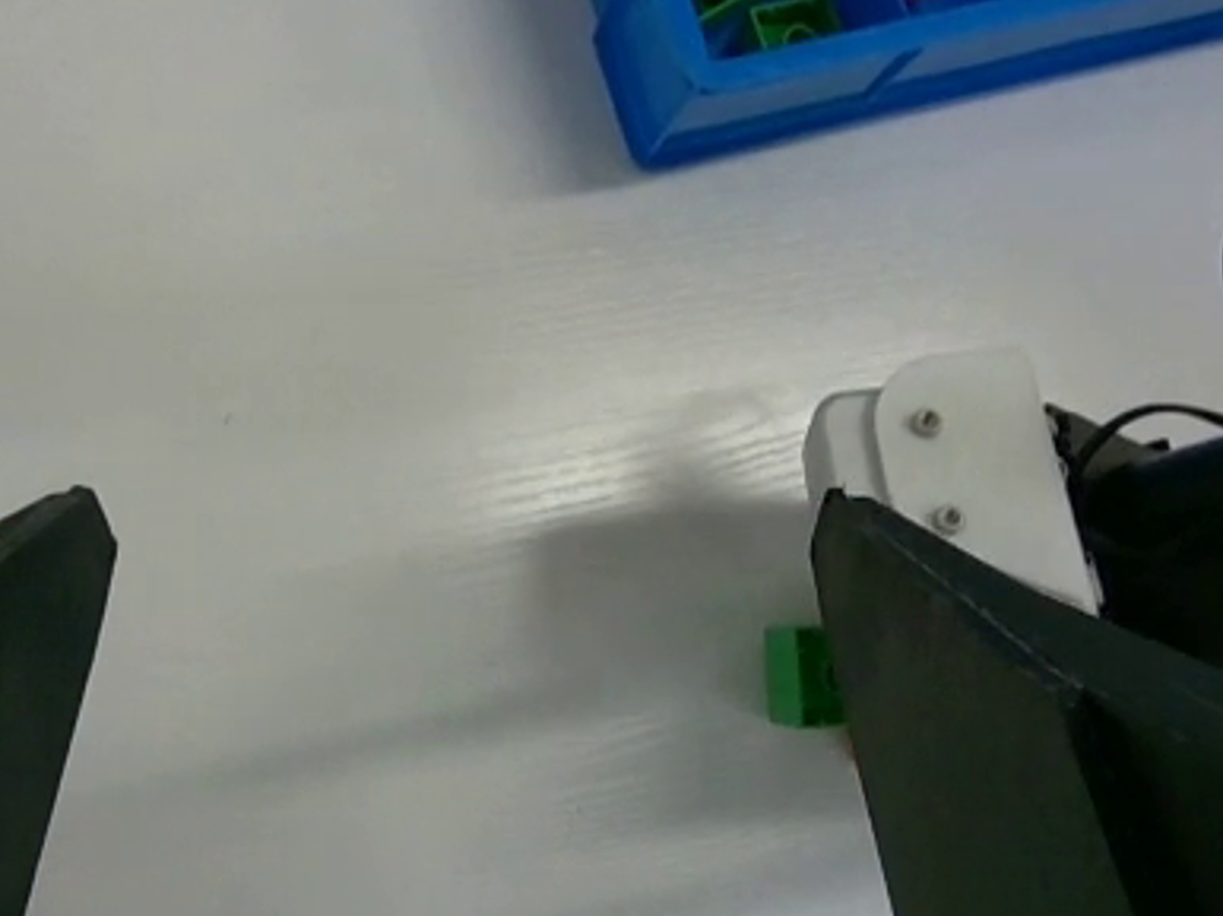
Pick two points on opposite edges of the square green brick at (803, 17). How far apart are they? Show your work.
True span ≈ 3.2 cm
Edges: (751, 31), (834, 10)
Apparent span = √((834 − 751)² + (31 − 10)²) = 86 px
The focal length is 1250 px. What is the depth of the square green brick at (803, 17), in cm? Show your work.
Depth = focal length × true span ÷ apparent span = 1250 × 3.2 ÷ 86 = 46.5 cm
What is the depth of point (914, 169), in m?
0.464
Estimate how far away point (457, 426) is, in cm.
41.9
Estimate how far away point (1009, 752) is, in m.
0.092
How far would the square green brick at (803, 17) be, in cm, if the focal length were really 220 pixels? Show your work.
Depth = focal length × true span ÷ apparent span = 220 × 3.2 ÷ 86 = 8.2 cm
